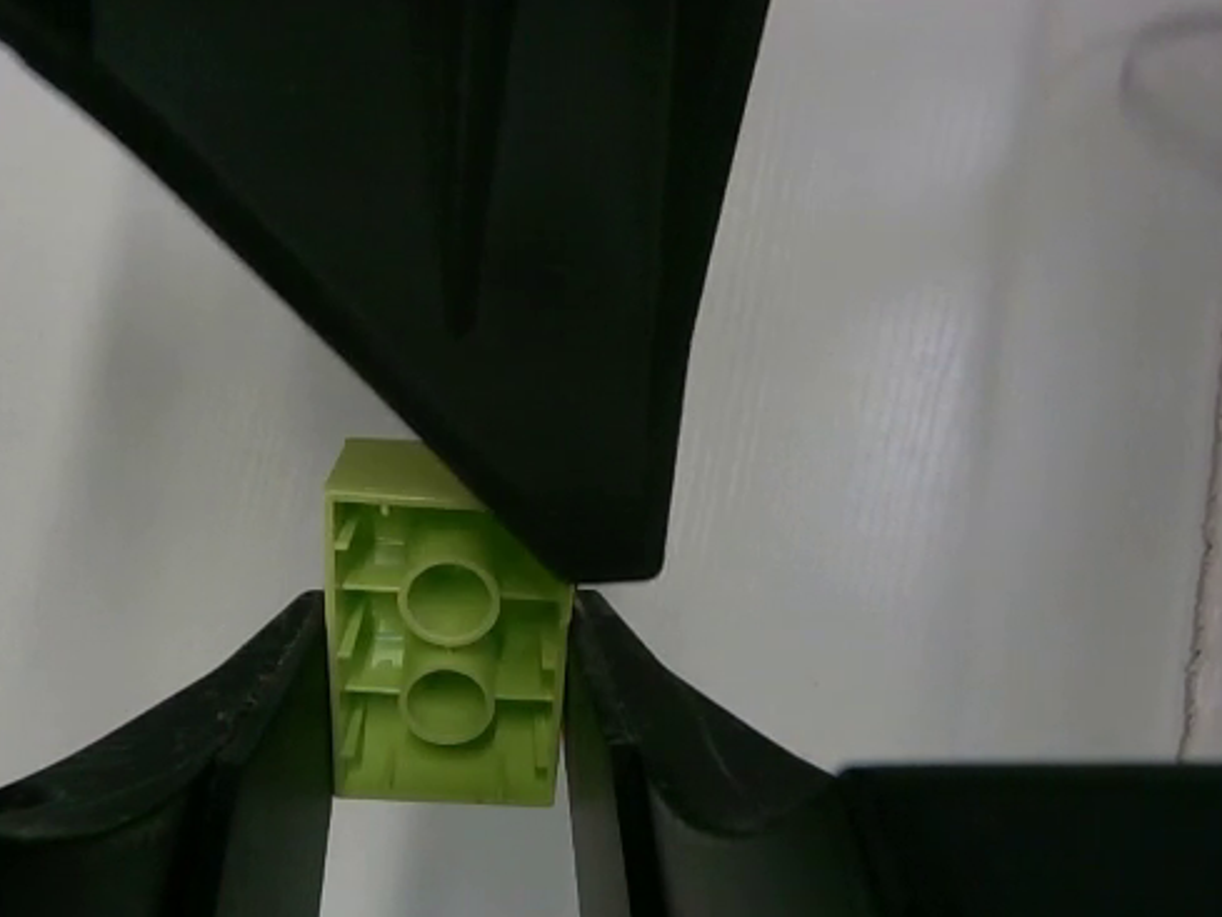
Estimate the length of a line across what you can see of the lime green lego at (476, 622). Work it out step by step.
True size ≈ 3.2 cm
Edge pixels: (328, 622), (568, 622)
Size in the image = 568 − 328 = 240 px
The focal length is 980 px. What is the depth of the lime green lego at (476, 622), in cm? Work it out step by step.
Depth = focal length × true size / size in the image = 980 × 3.2 / 240 = 13.1 cm
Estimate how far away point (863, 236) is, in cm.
34.0
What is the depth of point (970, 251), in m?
0.339
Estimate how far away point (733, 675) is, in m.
0.330
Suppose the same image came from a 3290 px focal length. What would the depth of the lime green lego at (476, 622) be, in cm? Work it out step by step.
Depth = focal length × true size / size in the image = 3290 × 3.2 / 240 = 43.9 cm
